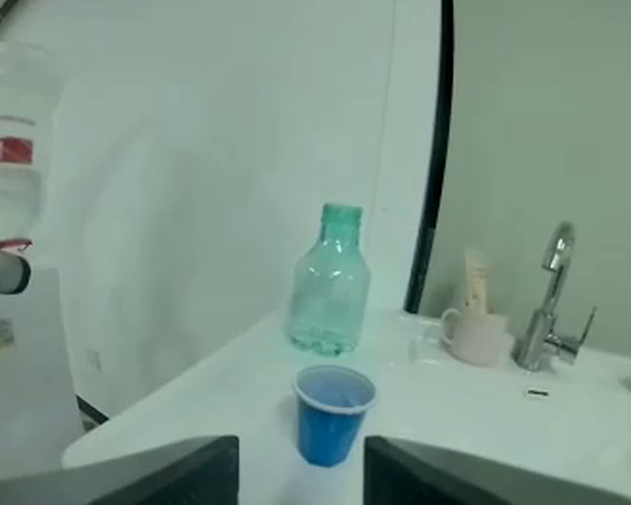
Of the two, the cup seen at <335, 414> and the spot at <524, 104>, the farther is the spot at <524, 104>.
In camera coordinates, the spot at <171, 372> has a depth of 80 cm.
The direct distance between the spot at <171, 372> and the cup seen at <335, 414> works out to 79 cm.
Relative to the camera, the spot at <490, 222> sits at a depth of 63 cm.
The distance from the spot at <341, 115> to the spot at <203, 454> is 62 cm.
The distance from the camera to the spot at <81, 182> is 88 cm.
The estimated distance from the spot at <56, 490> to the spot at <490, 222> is 77 cm.
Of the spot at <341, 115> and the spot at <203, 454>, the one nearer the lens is the spot at <203, 454>.
